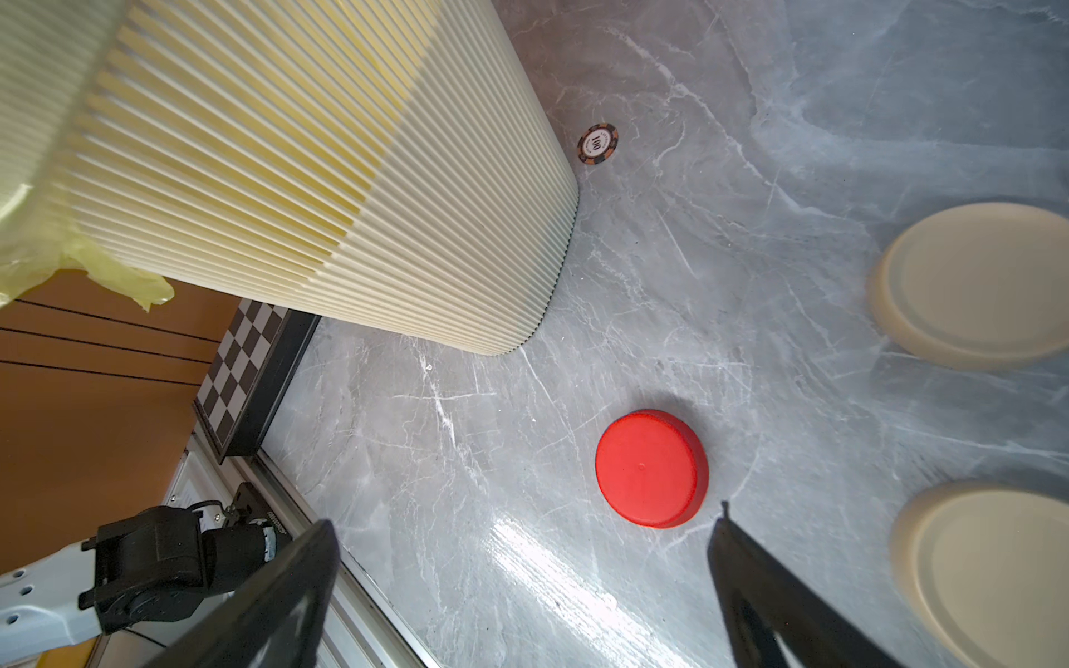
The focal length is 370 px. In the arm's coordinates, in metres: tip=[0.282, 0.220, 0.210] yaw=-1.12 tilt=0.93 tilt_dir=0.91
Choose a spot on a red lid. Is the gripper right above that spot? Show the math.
Red lid: at (651, 465)
Where the gripper would land: (661, 498)
Gap right in the image ≈ -0.004 m
Gap up in the image ≈ 0.019 m
Image right, in the arm's axes = (cos(yaw), sin(yaw)) = (cos(-1.12), sin(-1.12)) = (0.436, -0.900)
Image up, in the arm's axes = (-sin(yaw), cos(yaw)) = (0.900, 0.436)
Move = gap right × image right + gap up × image up = -0.004 × (0.436, -0.900) + 0.019 × (0.900, 0.436) = (0.015, 0.012) m
Target = tip + move = (0.282, 0.220) + (0.015, 0.012) = (0.297, 0.232) m
Length of the move = √(0.015² + 0.012²) = 0.019 m
Lined up (within 0.02 m)? 0.019 < 0.02, so yes
